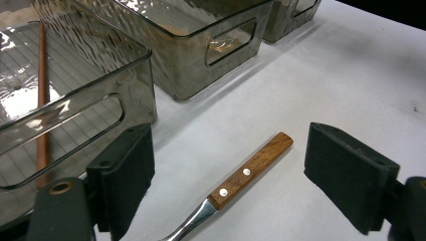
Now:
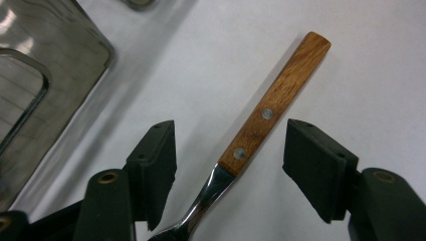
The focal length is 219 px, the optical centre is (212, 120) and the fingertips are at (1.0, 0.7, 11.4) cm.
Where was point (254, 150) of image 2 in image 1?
[234, 193]
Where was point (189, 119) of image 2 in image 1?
[193, 168]
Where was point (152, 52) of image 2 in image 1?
[179, 125]
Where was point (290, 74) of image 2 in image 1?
[265, 152]
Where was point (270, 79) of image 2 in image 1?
[252, 154]
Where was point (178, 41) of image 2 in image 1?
[197, 122]
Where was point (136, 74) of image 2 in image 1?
[165, 134]
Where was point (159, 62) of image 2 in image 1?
[182, 131]
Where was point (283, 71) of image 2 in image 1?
[261, 150]
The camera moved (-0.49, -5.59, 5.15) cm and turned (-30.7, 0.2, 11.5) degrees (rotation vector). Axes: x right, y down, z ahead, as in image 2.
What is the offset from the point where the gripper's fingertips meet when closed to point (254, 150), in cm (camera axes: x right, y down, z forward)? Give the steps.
Match in image 1: (234, 193)
Lens distortion: small
Without the rotation = (234, 193) rotated by (30.7, -0.2, -11.5) degrees = (235, 67)
Disparity in y = 67 - 150 = -83 px
Pixels from centre = 67 - 120 = -53 px
Depth = (focal length * move down - pixels from centre * move ahead) / disparity = (219 * (-5.59) - (-53) * 5.15) / (-83) = (-1224.21 - (-272.95)) / (-83) = -951.26 / (-83) = 11.5 cm
Right of the camera = (x - centre x) * depth / focal length = (254 - 212) * 11.5 / 219 = 2.2 cm
Down from the camera = (y - centre y) * depth / focal length = (150 - 120) * 11.5 / 219 = 1.6 cm
Offset = (right, down, depth) - fingertips = (2.2, 1.6, 11.5) - (1.0, 0.7, 11.4) = (1.2, 0.9, 0.1) cm
Would the fingertips close on that exact spot? yes
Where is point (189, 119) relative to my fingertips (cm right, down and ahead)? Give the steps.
Match in image 1: (193, 168)
Lens distortion: small
Without the rotation = (193, 168) rotated by (30.7, -0.2, -11.5) degrees = (190, 51)
Disparity in y = 51 - 119 = -68 px
Pixels from centre = 51 - 120 = -69 px
Depth = (focal length * move down - pixels from centre * move ahead) / disparity = (219 * (-5.59) - (-69) * 5.15) / (-68) = (-1224.21 - (-355.35)) / (-68) = -868.86 / (-68) = 12.8 cm
Right of the camera = (x - centre x) * depth / focal length = (189 - 212) * 12.8 / 219 = -1.3 cm
Down from the camera = (y - centre y) * depth / focal length = (119 - 120) * 12.8 / 219 = -0.1 cm
Offset = (right, down, depth) - fingertips = (-1.3, -0.1, 12.8) - (1.0, 0.7, 11.4) = (-2.3, -0.8, 1.4) cm
Would the fingertips close on that exact spot? no
